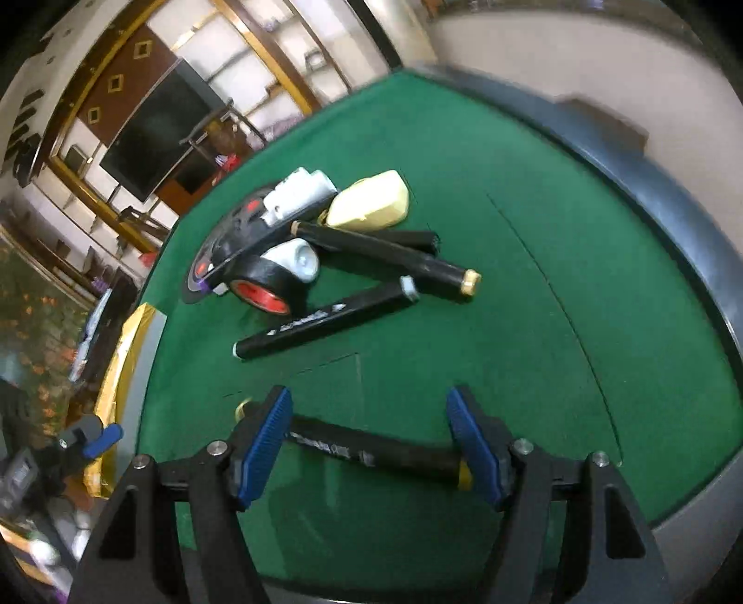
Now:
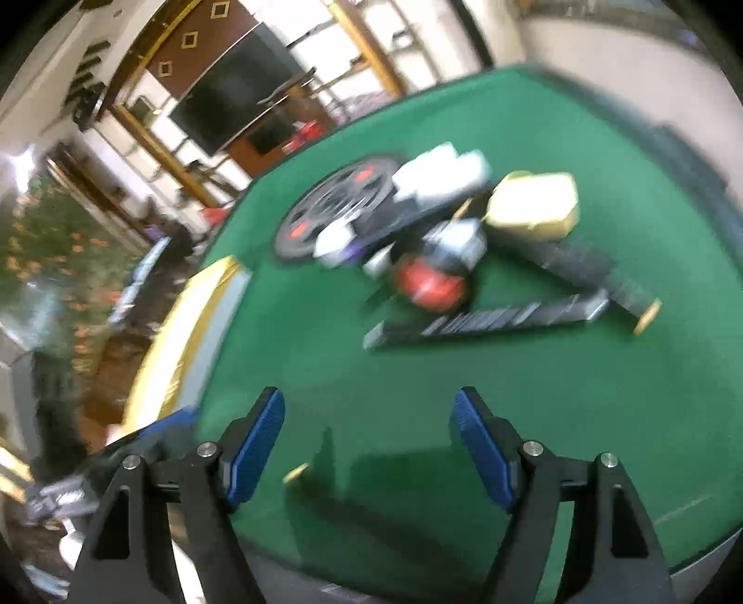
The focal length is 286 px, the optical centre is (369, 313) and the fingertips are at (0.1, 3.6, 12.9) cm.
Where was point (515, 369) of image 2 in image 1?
[343, 356]
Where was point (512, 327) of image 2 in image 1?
[337, 318]
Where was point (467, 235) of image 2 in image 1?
[298, 245]
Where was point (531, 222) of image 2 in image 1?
[360, 220]
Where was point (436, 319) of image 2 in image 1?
[280, 324]
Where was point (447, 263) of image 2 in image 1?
[270, 272]
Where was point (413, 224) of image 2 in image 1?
[256, 244]
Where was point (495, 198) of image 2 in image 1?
[336, 205]
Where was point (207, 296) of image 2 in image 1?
[131, 338]
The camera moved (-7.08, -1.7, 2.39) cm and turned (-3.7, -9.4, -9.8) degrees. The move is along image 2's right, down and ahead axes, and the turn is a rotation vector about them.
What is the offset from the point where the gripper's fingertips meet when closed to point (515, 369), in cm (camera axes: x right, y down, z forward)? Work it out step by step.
In image 1: (343, 356)
Lens distortion: too large to triangulate
Depth by eye ~ 14.5 cm
Right of the camera ~ 8.3 cm
Down from the camera ~ 3.1 cm
From the fingertips = (right, down, depth) - fingertips = (8.3, 3.1, 14.5) - (0.1, 3.6, 12.9) = (8.2, -0.5, 1.6) cm
Is that point where the fingertips would close? no
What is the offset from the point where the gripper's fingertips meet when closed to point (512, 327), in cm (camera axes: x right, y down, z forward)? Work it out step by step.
In image 1: (337, 318)
Lens distortion: too large to triangulate
Depth by eye ~ 15.0 cm
Right of the camera ~ 8.2 cm
Down from the camera ~ 0.8 cm
From the fingertips = (right, down, depth) - fingertips = (8.2, 0.8, 15.0) - (0.1, 3.6, 12.9) = (8.1, -2.8, 2.1) cm
Is that point where the fingertips would close? no
